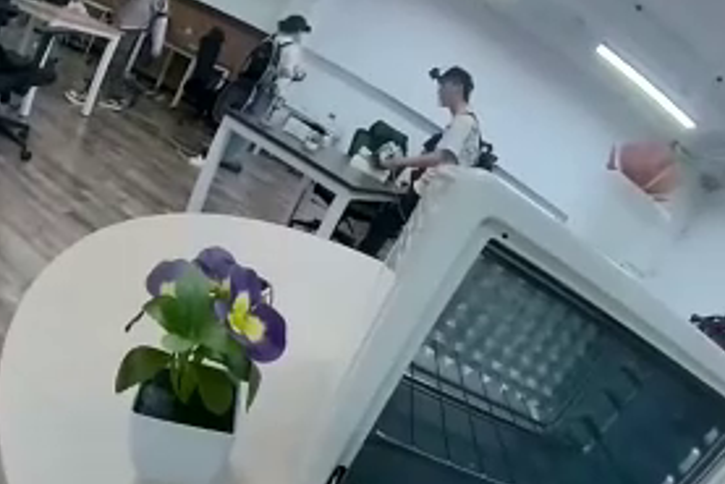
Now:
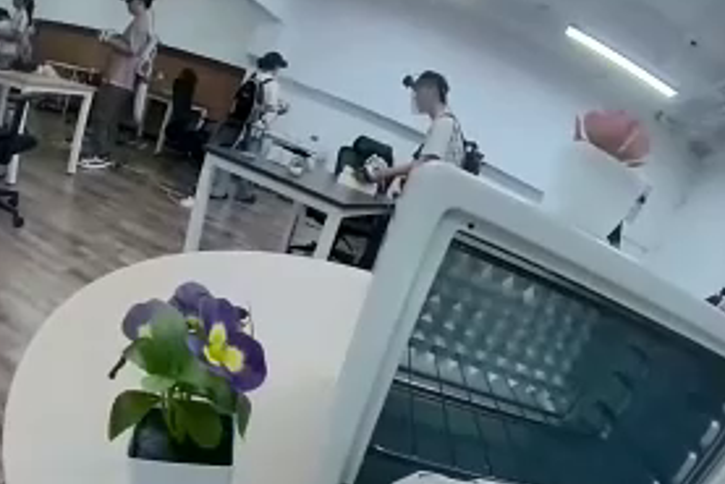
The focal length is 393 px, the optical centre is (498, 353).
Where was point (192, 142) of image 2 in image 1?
[208, 100]
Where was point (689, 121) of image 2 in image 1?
[703, 155]
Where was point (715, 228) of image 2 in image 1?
[714, 262]
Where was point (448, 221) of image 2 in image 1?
[485, 228]
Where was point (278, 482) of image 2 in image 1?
[271, 454]
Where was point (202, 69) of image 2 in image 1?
[230, 29]
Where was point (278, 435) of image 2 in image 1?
[276, 408]
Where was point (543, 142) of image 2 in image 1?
[557, 154]
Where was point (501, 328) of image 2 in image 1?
[501, 333]
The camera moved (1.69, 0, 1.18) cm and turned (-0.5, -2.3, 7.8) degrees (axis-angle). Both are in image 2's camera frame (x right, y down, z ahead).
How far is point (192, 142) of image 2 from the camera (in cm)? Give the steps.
In image 1: (208, 100)
Lens distortion: too large to triangulate
Estimated depth: about 363.1 cm
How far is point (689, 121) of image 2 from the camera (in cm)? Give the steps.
In image 1: (703, 155)
Lens distortion: too large to triangulate
Estimated depth: about 420.5 cm
